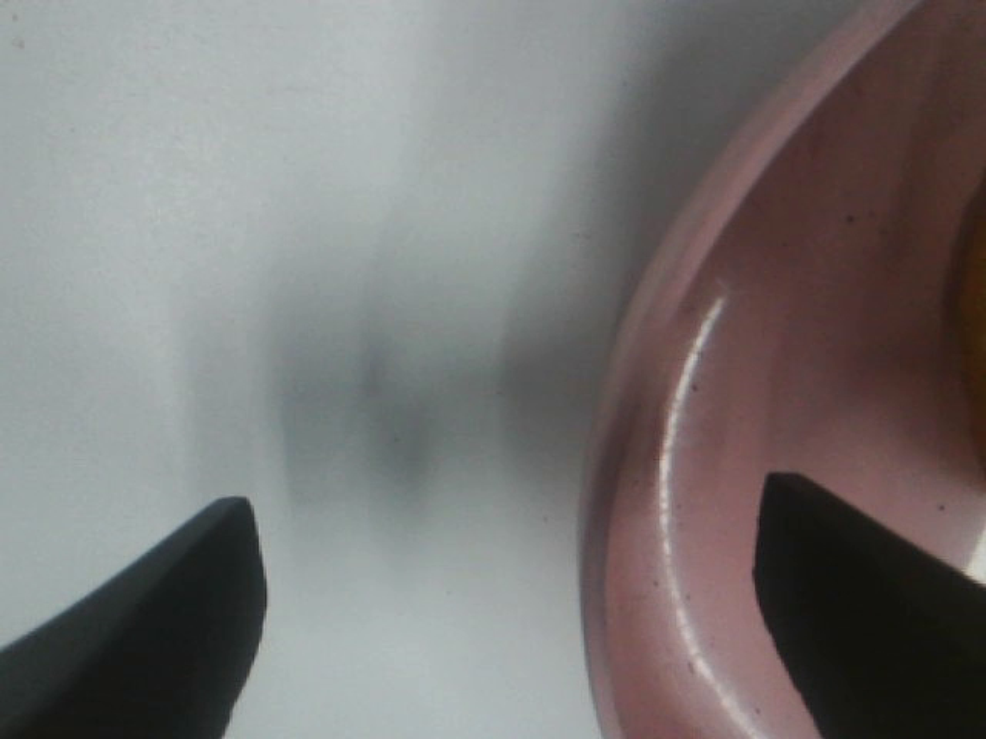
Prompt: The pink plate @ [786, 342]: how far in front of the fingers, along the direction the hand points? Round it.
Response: Roughly 2 centimeters

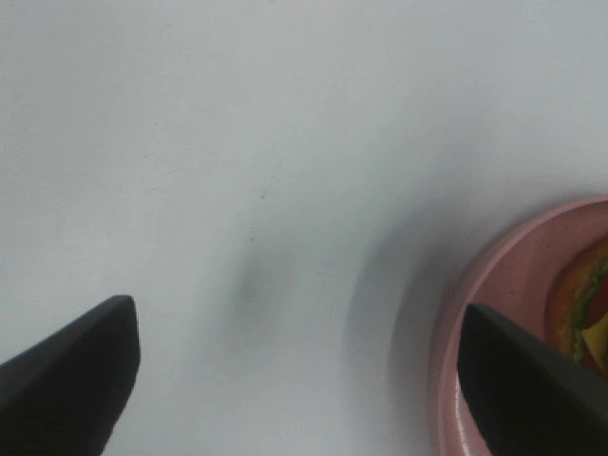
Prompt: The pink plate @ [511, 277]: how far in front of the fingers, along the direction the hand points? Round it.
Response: Roughly 10 centimeters

